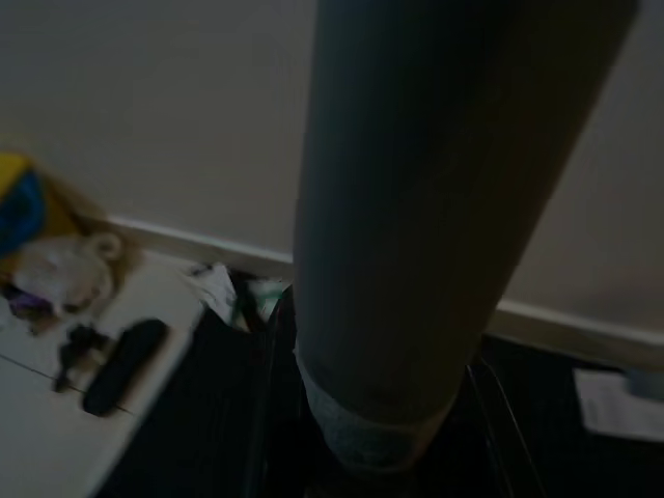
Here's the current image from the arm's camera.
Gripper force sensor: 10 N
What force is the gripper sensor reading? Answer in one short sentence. The gripper force sensor reads 10 N.
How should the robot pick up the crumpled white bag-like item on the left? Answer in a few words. Gently, pinching a loose fold
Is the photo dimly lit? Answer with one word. Yes
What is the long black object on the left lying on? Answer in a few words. On the light tiled floor
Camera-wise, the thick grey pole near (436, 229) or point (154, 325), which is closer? The thick grey pole near (436, 229)
